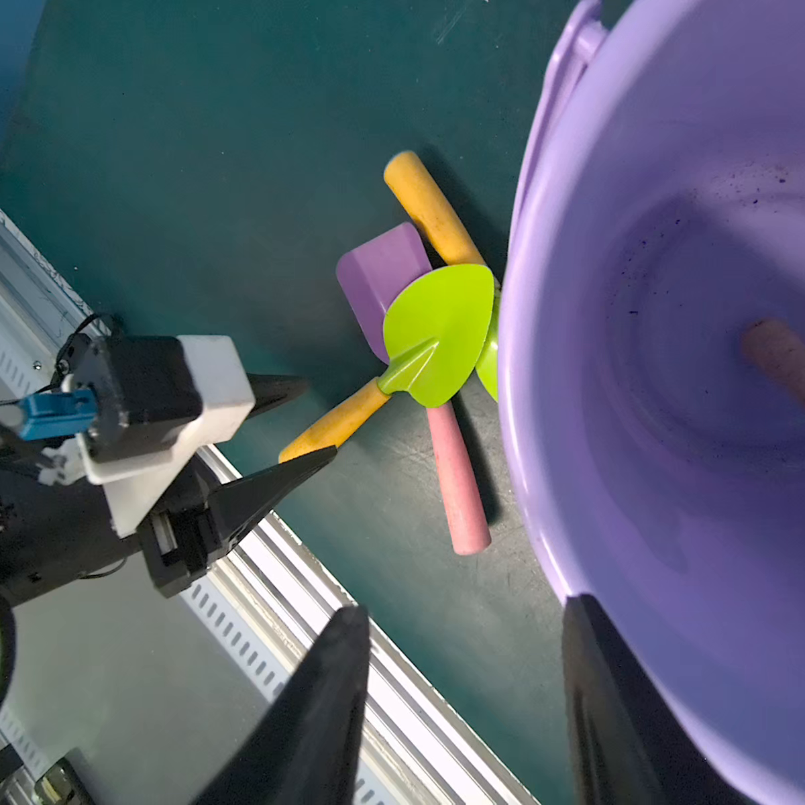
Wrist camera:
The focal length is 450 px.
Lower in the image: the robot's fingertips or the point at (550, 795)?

the point at (550, 795)

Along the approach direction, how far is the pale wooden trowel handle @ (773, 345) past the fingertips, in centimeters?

13.9 cm

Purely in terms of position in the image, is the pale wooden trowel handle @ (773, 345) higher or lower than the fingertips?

higher

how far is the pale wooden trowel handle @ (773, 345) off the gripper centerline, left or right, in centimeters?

15.6 cm right

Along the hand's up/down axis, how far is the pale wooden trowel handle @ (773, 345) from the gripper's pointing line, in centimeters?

0.4 cm up

